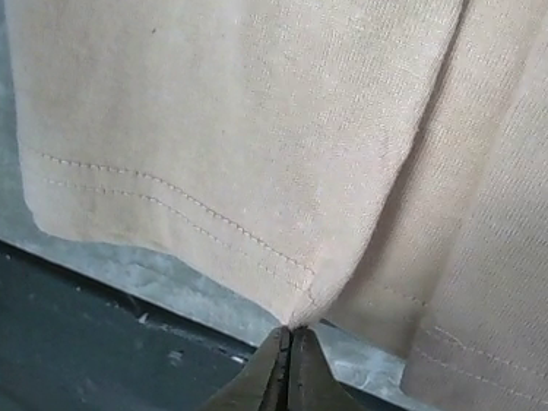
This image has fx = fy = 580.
Operator: For this image, determine the depth of the tan cloth at column 504, row 173. Use centimetres. Tell me briefly.
Robot: Close to 11.2 cm.
Operator: quick check: the tan cloth at column 504, row 173 left or right of the tool tip
Answer in a sentence.
Robot: It's right for the tan cloth at column 504, row 173.
